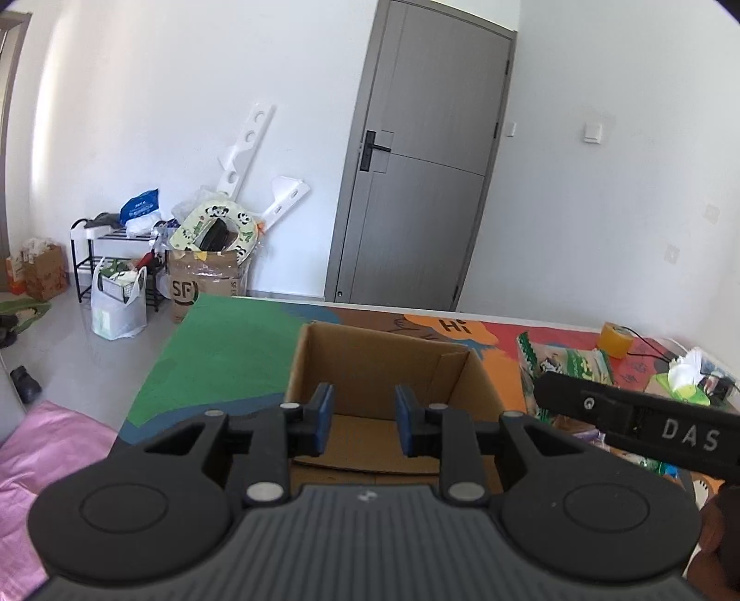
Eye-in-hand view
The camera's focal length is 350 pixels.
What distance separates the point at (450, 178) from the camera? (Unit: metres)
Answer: Around 1.837 m
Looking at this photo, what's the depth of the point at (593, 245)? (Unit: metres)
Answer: Around 1.074 m
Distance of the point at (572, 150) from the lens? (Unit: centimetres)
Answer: Around 115.6 cm
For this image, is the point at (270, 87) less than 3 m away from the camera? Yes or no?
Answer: Yes
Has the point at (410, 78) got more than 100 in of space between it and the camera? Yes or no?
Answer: No
